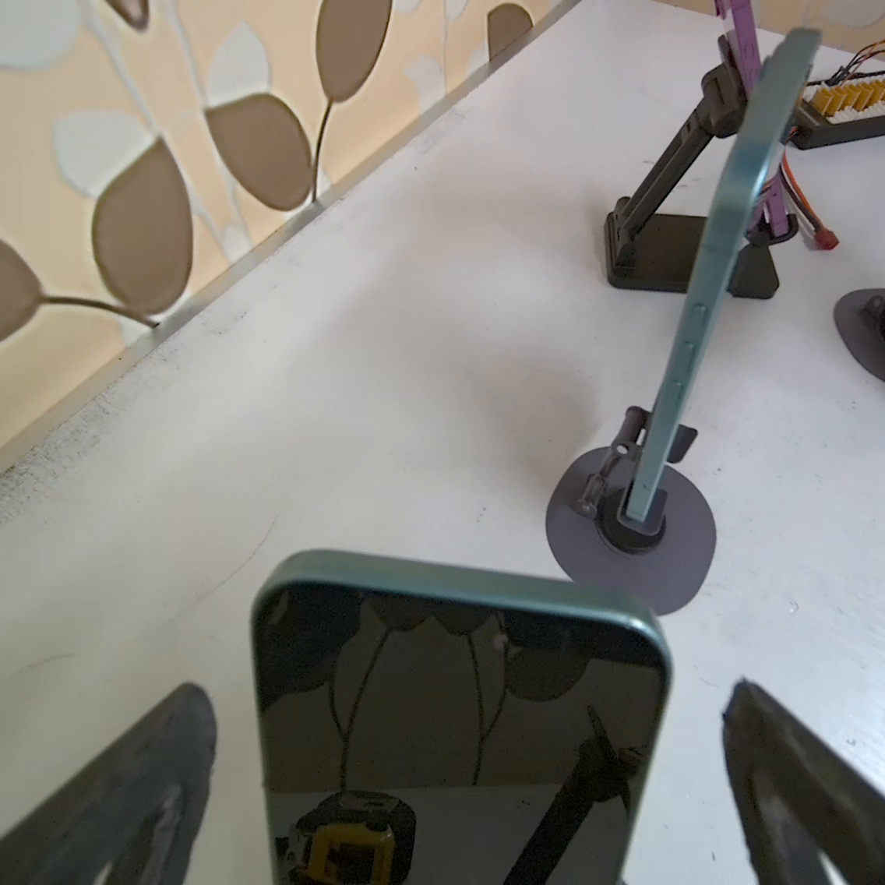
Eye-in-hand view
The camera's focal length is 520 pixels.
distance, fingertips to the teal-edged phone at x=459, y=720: 0.6 cm
